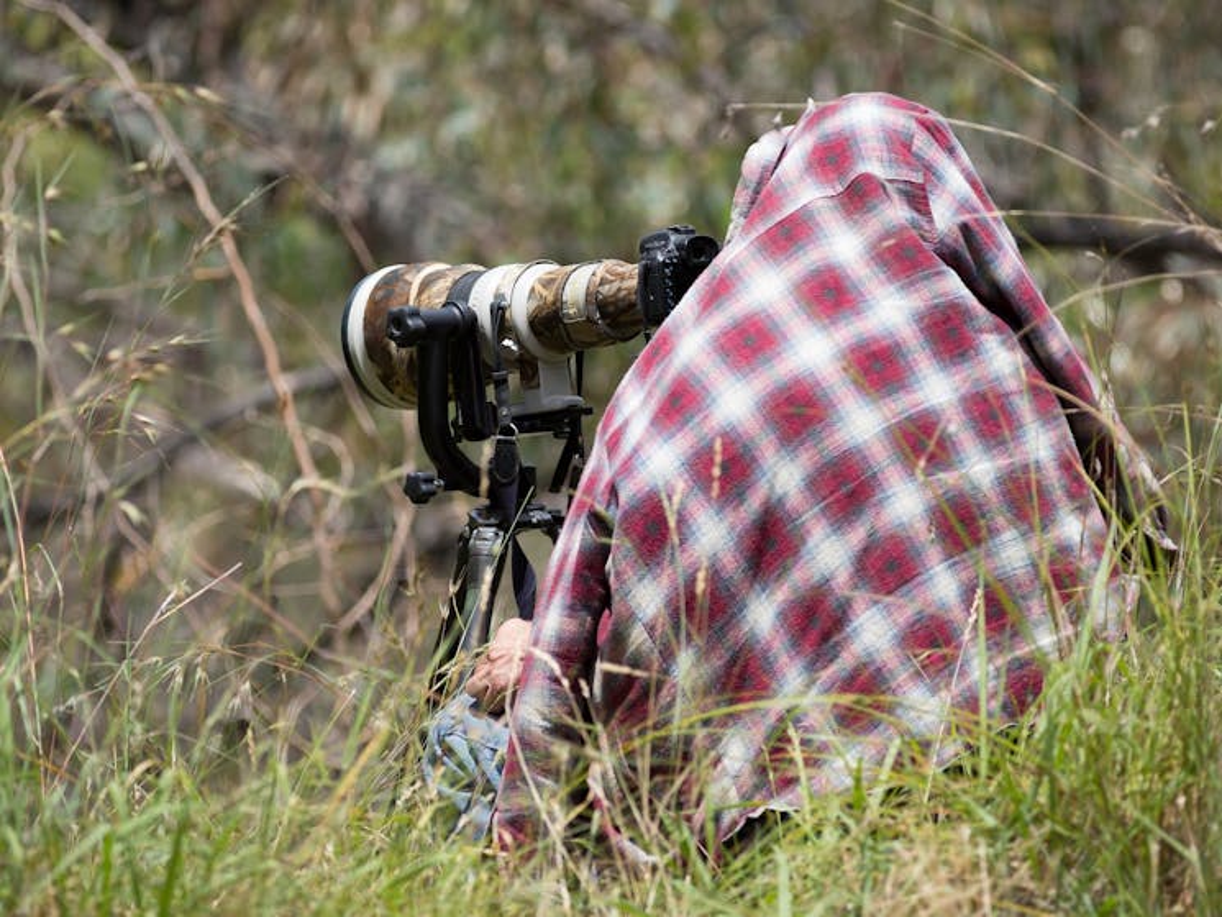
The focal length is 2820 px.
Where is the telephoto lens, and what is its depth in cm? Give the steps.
Pixel: (501, 312)
Opposite edges: (340, 335), (635, 299)
Span in pixels = √((635 - 340)² + (335 - 299)²) = 297 px
Actual span ≈ 34.0 cm
Depth = focal length × actual span / span in pixels = 2820 × 34.0 / 297 = 322.8 cm
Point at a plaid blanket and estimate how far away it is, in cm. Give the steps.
Pixel: (825, 502)
Opposite edges: (629, 830), (989, 200)
Span in pixels = √((989 - 629)² + (830 - 200)²) = 726 px
Actual span ≈ 71.1 cm
Depth = focal length × actual span / span in pixels = 2820 × 71.1 / 726 = 276.2 cm
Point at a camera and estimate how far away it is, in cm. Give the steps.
Pixel: (504, 343)
Opposite edges: (366, 392), (717, 251)
Span in pixels = √((717 - 366)² + (392 - 251)²) = 378 px
Actual span ≈ 43.2 cm
Depth = focal length × actual span / span in pixels = 2820 × 43.2 / 378 = 322.3 cm
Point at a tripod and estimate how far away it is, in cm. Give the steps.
Pixel: (486, 478)
Opposite edges: (460, 281), (466, 675)
Span in pixels = √((466 - 460)² + (675 - 281)²) = 394 px
Actual span ≈ 44.9 cm
Depth = focal length × actual span / span in pixels = 2820 × 44.9 / 394 = 321.4 cm
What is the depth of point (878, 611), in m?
2.756
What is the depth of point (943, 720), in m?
2.683
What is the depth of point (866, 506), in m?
2.765
